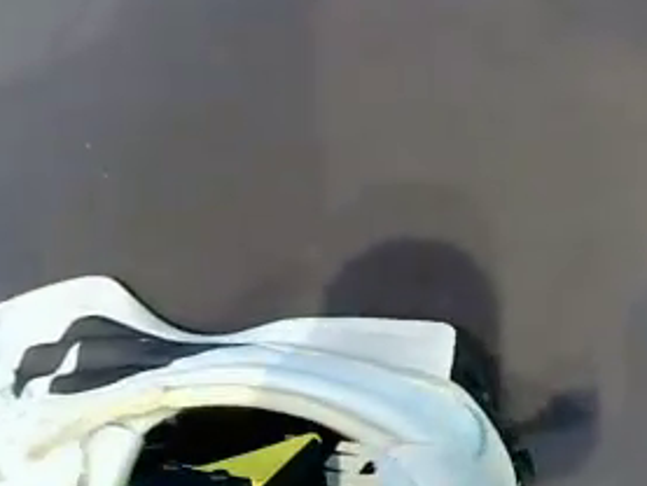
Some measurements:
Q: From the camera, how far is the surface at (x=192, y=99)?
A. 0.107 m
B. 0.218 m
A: B
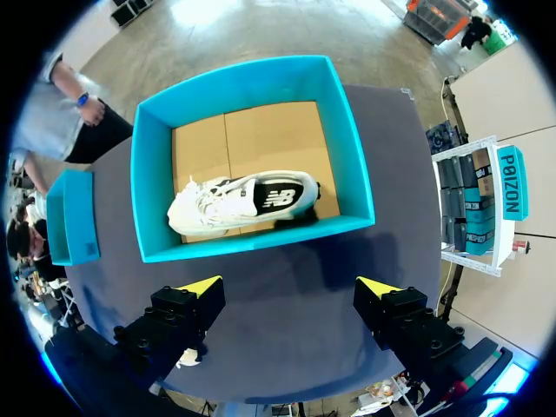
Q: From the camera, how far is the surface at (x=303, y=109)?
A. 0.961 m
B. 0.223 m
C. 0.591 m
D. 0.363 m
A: D
